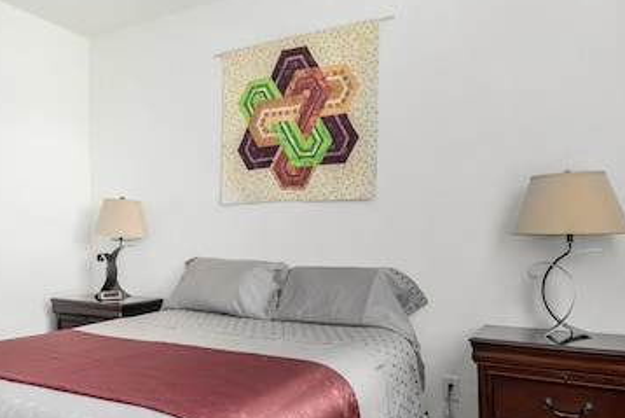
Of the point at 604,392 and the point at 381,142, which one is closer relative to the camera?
the point at 604,392

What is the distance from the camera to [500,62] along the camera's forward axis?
3009mm

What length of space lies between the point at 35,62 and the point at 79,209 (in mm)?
1124

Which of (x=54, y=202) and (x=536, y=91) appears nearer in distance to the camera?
(x=536, y=91)

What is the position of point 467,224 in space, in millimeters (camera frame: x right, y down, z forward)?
(773, 87, 3007)

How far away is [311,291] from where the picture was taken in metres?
2.99

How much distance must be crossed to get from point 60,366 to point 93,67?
3.20m

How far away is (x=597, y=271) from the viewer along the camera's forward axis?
9.04 feet

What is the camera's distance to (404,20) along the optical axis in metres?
3.24

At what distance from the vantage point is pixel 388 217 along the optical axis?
10.5ft

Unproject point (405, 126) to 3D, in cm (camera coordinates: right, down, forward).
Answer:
(49, -44, 319)

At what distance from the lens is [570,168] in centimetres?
283

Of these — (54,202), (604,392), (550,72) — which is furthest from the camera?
(54,202)

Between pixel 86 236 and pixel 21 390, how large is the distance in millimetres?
2951

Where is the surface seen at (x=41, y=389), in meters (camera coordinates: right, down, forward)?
(-0.79, 0.52, 1.52)

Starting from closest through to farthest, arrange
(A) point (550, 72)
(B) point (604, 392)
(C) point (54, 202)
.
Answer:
(B) point (604, 392)
(A) point (550, 72)
(C) point (54, 202)

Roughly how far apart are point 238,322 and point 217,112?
1.54 m

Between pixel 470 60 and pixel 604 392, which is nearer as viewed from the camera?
pixel 604 392

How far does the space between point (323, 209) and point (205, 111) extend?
1.13 m

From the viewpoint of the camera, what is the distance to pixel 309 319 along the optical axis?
290 centimetres

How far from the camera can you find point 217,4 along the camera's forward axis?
12.5 ft

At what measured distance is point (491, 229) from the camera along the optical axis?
2954mm

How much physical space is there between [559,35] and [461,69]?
45cm
